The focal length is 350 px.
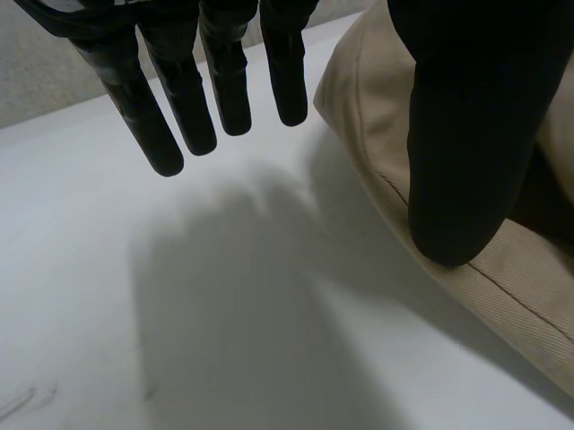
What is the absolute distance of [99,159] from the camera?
315 mm

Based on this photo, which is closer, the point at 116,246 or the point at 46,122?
the point at 116,246

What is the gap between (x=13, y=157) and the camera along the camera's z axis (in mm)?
380

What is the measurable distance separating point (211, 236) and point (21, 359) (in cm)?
9.4

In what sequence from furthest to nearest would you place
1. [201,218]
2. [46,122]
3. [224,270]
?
[46,122], [201,218], [224,270]

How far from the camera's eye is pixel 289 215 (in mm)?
187

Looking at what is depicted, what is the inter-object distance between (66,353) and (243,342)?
0.074 metres

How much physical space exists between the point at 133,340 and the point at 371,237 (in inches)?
4.32

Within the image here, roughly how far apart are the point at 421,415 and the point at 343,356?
0.093ft

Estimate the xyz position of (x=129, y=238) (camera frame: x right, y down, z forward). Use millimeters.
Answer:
(-89, 12, 198)

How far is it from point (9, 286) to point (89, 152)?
0.185 meters

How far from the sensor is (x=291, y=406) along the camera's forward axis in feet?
0.348

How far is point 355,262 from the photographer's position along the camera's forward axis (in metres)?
0.151

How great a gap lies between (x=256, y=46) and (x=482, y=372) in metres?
0.640

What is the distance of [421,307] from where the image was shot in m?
0.128

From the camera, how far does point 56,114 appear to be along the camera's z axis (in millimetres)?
532

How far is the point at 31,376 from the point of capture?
13.4cm

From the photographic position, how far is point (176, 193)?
0.230 m

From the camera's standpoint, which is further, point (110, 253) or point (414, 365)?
point (110, 253)

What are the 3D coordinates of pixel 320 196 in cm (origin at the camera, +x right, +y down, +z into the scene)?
(1.8, -1.2, 19.6)

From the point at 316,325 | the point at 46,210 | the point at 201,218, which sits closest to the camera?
the point at 316,325

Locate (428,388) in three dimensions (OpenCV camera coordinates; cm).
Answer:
(4.2, 5.1, 10.4)

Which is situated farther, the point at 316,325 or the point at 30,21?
the point at 30,21
